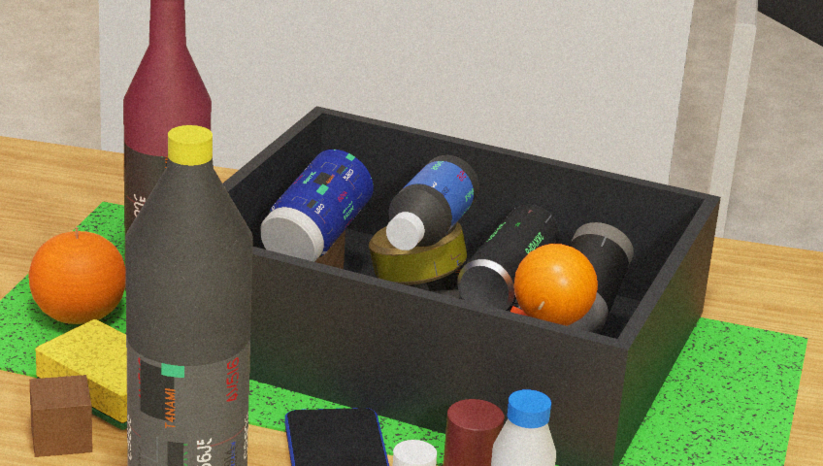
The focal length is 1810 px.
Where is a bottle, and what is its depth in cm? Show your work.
Pixel: (188, 316)
Opposite edges: (126, 295), (250, 295)
Apparent size = 250 - 126 = 124 px
Real size ≈ 8.6 cm
Distance = focal length * real size / apparent size = 1810 * 8.6 / 124 = 125.5 cm
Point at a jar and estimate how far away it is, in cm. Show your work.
Pixel: (317, 206)
Opposite edges: (290, 186), (344, 230)
Apparent size = sqrt((344 - 290)^2 + (230 - 186)^2) = 70 px
Real size ≈ 6.0 cm
Distance = focal length * real size / apparent size = 1810 * 6.0 / 70 = 155.1 cm
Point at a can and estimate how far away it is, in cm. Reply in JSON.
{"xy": [506, 255], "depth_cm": 157.7}
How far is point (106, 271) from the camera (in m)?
1.557
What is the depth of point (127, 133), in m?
1.566
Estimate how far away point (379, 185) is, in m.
1.745
